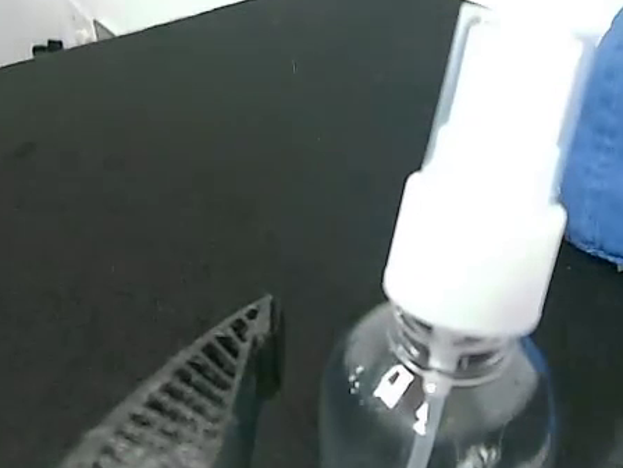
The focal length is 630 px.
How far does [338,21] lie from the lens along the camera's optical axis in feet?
1.202

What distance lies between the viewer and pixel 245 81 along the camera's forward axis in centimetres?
32.3

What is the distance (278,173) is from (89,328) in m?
0.099

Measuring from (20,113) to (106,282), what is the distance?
0.123 m

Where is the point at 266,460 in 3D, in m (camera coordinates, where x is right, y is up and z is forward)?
(-0.013, -0.065, 0.186)

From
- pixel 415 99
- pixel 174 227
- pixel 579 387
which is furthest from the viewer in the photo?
pixel 415 99

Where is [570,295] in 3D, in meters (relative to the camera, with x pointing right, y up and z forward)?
(0.096, -0.023, 0.231)

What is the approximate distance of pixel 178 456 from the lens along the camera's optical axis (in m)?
0.091

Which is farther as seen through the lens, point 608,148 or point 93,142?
point 93,142

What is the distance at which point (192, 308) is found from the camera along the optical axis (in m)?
0.224

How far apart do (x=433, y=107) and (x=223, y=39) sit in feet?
0.421

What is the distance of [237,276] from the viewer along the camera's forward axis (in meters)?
0.233

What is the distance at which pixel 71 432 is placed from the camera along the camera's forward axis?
7.62 inches

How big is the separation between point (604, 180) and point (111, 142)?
8.29 inches

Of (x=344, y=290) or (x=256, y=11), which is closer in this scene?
(x=344, y=290)

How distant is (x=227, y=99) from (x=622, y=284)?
0.196 metres

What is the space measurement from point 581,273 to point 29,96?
10.57 inches

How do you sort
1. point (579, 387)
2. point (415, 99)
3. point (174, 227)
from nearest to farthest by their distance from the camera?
1. point (579, 387)
2. point (174, 227)
3. point (415, 99)

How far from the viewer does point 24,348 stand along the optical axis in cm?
21.5

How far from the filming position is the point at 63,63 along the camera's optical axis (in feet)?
1.107

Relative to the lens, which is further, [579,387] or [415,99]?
[415,99]

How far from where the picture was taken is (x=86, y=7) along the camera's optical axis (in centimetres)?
106.9

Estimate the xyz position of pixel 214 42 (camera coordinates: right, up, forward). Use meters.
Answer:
(-0.054, 0.107, 0.351)
